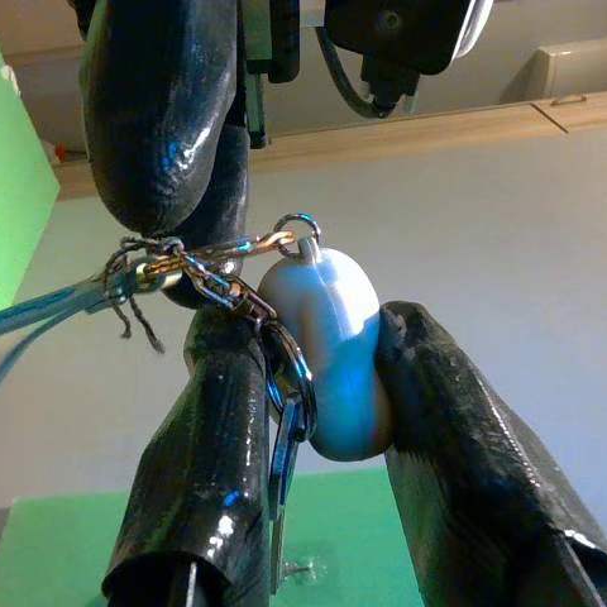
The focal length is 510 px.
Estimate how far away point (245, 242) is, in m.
0.101
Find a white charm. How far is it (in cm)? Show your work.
Pixel: (331, 347)
Edges: (302, 246), (373, 456)
Apparent size = √((373 − 302)² + (456 − 246)²) = 222 px
Real size ≈ 3.9 cm
Distance from the camera = focal length × real size ÷ apparent size = 510 × 3.9 ÷ 222 = 9.0 cm
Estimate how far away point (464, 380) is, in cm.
7.1
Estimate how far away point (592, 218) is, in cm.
78.9
